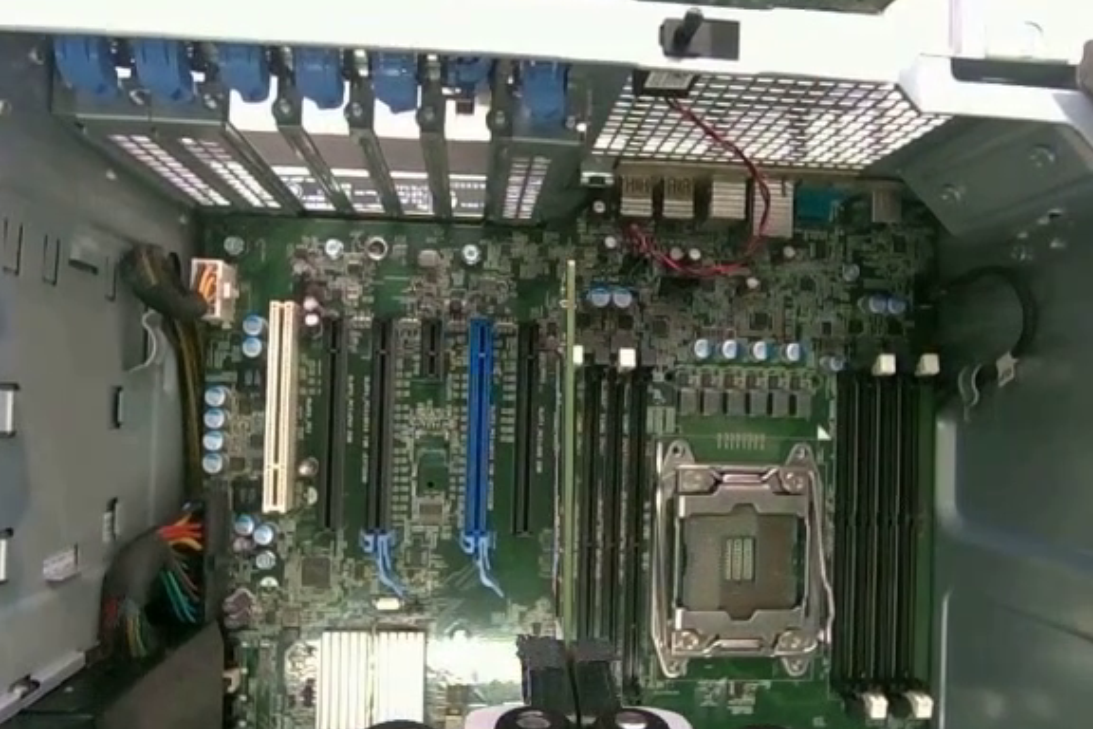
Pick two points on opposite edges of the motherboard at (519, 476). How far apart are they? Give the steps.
Physical span ≈ 31.6 cm
Edges: (210, 476), (928, 478)
Span in pixels = √((928 - 210)² + (478 - 476)²) = 718 px
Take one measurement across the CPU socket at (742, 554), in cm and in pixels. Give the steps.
Physical span ≈ 8.3 cm
Edges: (742, 466), (742, 655)
Span in pixels = 655 - 466 = 189 px
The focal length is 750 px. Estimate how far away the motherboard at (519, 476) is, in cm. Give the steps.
Depth = focal length · physical span / span in pixels = 750 · 31.6 / 718 = 33.0 cm
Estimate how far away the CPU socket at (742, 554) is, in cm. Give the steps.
Depth = focal length · physical span / span in pixels = 750 · 8.3 / 189 = 32.9 cm
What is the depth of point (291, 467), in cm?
31.1
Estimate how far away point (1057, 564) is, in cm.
27.0
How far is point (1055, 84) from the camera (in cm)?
20.6
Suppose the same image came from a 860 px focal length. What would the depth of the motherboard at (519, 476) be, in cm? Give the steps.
Depth = focal length · physical span / span in pixels = 860 · 31.6 / 718 = 37.8 cm
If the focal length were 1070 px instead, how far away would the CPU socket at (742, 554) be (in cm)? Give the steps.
Depth = focal length · physical span / span in pixels = 1070 · 8.3 / 189 = 47.0 cm
